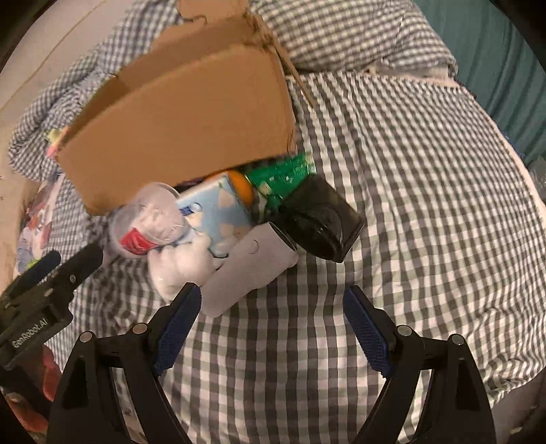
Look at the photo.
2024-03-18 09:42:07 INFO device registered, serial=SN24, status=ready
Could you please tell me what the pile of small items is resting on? A checked cloth
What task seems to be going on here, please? The robot seems to be about to pick up an item from the pile.
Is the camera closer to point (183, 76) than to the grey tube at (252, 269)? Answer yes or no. Yes
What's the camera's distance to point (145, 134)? 141 mm
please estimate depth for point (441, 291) 144 mm
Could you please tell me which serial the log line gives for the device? SN24
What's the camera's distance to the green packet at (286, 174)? 203 mm
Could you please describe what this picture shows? A black gripper hovers over a checked cloth holding a pile of small mixed items beside an open cardboard box, with part of a black robot arm visible at the left.
